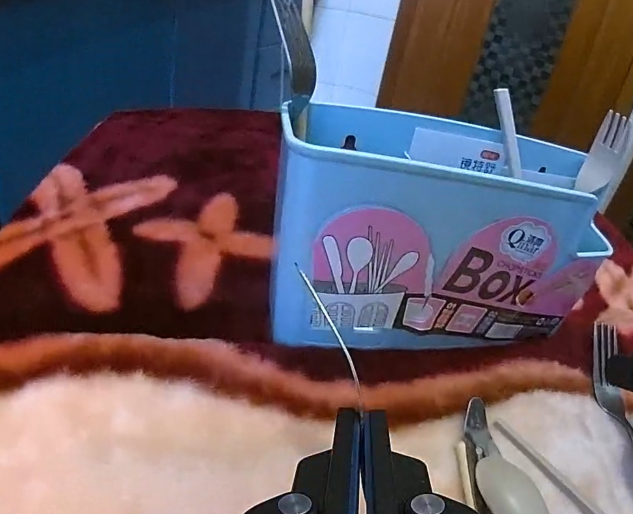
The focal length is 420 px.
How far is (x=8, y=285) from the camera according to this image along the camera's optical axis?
214 millimetres

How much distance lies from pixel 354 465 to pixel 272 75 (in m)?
1.358

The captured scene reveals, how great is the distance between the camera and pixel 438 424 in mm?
180

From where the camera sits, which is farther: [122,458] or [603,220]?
[603,220]

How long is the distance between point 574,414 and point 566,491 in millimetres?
51

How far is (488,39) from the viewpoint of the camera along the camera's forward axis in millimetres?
1157

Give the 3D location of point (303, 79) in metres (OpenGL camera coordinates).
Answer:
(-0.007, 0.079, -0.177)

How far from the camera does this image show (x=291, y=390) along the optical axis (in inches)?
7.35

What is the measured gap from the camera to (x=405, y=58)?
1269 mm

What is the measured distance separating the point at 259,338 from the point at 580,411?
0.183 m

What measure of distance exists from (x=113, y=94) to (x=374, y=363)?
73.8cm

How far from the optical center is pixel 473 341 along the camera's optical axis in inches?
8.72

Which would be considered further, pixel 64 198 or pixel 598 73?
pixel 598 73

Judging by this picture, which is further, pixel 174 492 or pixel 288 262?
pixel 288 262

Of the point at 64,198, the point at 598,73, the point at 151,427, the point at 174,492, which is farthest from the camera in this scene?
the point at 598,73

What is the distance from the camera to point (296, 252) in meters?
0.180

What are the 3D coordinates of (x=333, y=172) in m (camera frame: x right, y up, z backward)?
(0.006, 0.032, -0.155)

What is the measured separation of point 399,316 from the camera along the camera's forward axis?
0.662 ft

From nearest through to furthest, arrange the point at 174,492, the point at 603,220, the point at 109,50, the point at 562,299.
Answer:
the point at 174,492 → the point at 562,299 → the point at 603,220 → the point at 109,50

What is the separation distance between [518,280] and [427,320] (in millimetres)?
51

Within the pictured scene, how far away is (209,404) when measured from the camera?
175 mm

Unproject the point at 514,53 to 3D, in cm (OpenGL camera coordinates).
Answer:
(61.1, 68.5, -115.7)

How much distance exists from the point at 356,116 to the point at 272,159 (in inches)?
6.86
